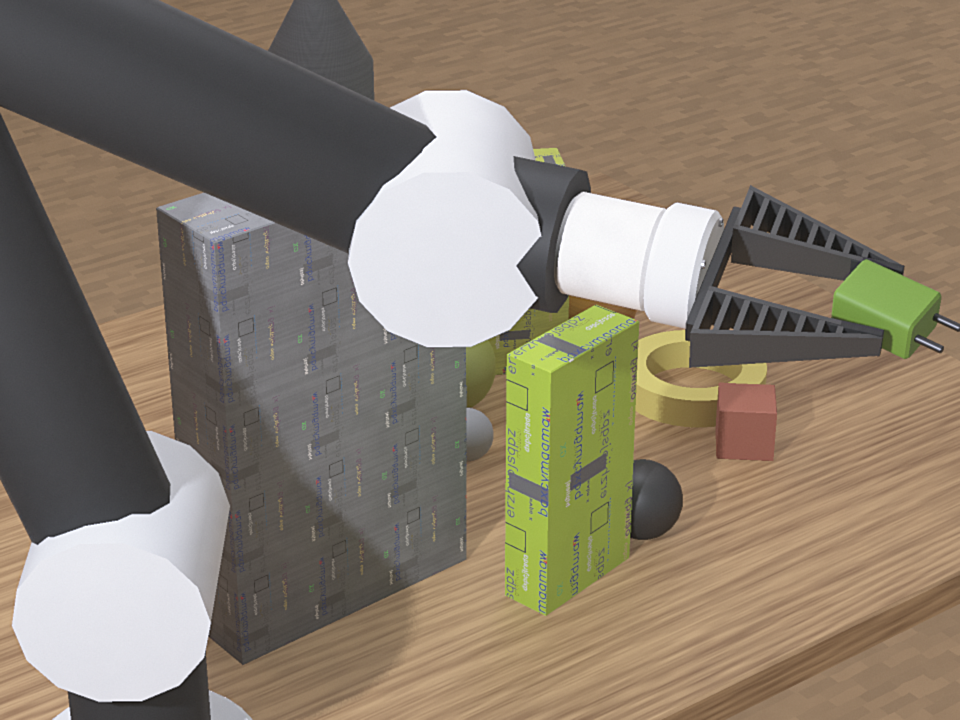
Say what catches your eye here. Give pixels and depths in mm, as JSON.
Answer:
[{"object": "plug", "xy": [891, 308], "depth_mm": 1068}]

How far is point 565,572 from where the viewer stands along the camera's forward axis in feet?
4.575

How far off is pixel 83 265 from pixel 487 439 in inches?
88.03

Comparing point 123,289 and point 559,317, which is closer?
point 559,317

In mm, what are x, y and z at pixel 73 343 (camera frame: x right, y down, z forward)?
(-207, -8, 1064)

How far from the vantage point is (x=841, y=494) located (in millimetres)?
1527

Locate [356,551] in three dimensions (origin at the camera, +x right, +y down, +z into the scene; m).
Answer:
(-0.081, 0.126, 1.376)

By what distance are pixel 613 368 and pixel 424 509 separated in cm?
16.3

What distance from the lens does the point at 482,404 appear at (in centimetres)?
164.1

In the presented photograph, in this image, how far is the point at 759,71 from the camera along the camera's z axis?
4.484 m

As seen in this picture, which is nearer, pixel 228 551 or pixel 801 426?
pixel 228 551

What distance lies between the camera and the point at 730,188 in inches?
155.54

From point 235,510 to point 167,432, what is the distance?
32.7cm

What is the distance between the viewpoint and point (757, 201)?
1.139 metres

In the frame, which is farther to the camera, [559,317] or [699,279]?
[559,317]

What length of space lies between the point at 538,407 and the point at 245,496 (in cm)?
19.3

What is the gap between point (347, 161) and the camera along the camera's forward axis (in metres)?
1.076

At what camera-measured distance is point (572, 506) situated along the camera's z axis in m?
1.374
